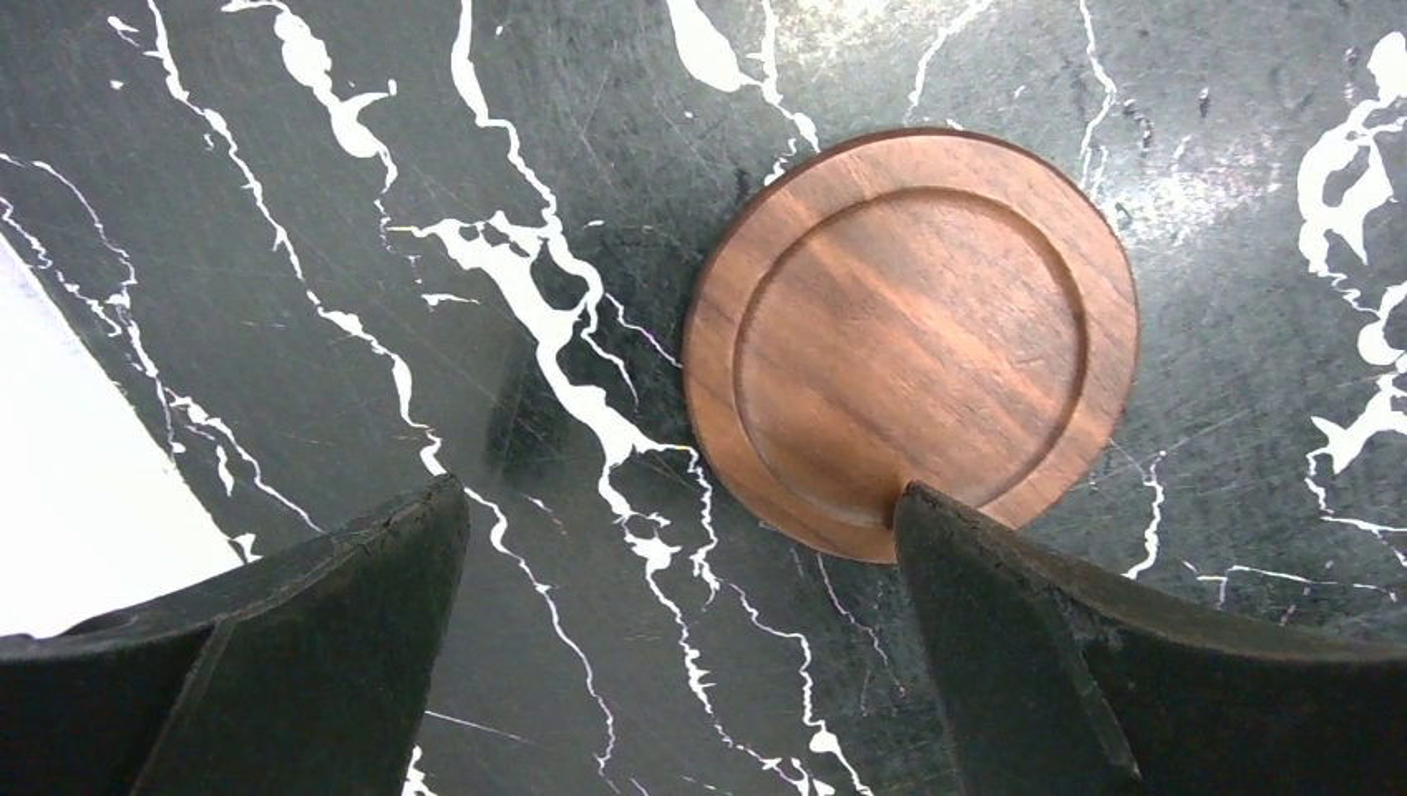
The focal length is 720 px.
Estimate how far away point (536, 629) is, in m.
0.175
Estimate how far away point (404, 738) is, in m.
0.117
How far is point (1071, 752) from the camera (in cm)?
8.1
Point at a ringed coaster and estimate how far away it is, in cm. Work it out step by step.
Location: (911, 327)
Edges: (688, 402), (1131, 279)
Span in the image = sqrt((1131 - 688)**2 + (402 - 279)**2) = 460 px
Real span ~ 8.8 cm
Depth = focal length * real span / span in the image = 720 * 8.8 / 460 = 13.8 cm
